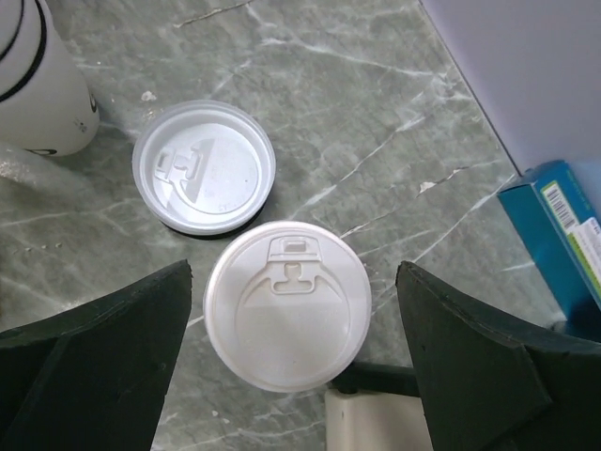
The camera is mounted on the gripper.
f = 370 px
depth to the spot at pixel 346,149 - 33 cm
the spot at pixel 570,152 → the spot at pixel 346,149 length - 19 cm
the spot at pixel 570,152 vs the spot at pixel 346,300 nearer camera - the spot at pixel 346,300
depth at the spot at pixel 535,305 - 35 cm
distance from camera to the spot at pixel 374,303 - 32 cm
the spot at pixel 254,125 compared to the spot at pixel 539,164, nearer - the spot at pixel 254,125
the spot at pixel 539,164 to the spot at pixel 374,303 dist - 21 cm
